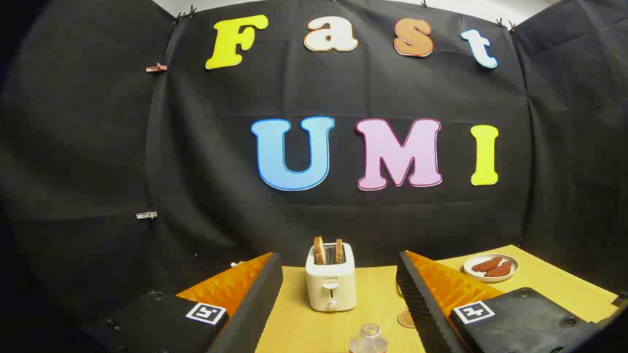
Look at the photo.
**Question:** For this image, determine the depth of point 222,95. Use metres.
**Answer:** Approximately 0.857 m

**Question:** Measure the straight-line distance from point 379,272 to point 291,171. Use metres.
**Answer:** Approximately 0.509 m

**Question:** What depth would a depth sensor at the camera report for point 388,200? Use metres.
**Answer:** Approximately 0.873 m

**Question:** Which of these two is further from the camera: point 379,272, point 291,171?
**Answer:** Point 291,171

**Question:** Could you estimate how much farther point 292,244 is from the camera than point 319,309? Use metres.
**Answer:** Approximately 0.345 m

